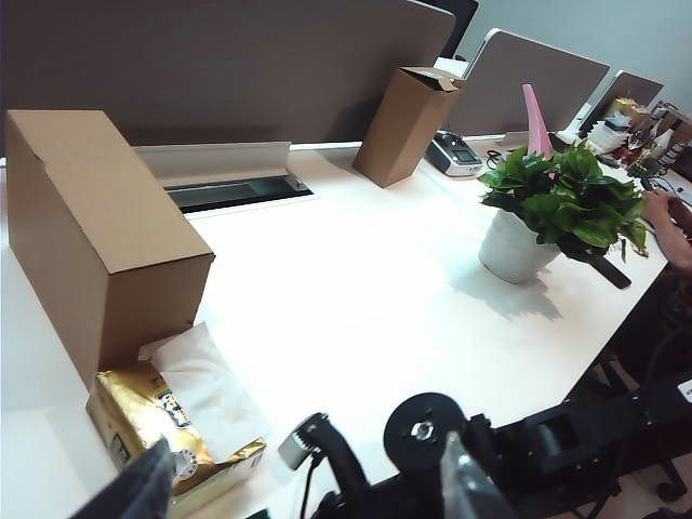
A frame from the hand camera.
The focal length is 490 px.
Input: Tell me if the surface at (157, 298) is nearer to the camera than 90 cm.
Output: yep
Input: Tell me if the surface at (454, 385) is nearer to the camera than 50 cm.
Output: nope
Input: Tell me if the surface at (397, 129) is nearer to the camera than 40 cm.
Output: nope
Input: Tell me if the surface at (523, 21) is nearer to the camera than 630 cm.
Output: yep
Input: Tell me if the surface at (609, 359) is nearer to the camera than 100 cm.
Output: nope
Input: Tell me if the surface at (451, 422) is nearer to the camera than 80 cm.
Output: yep
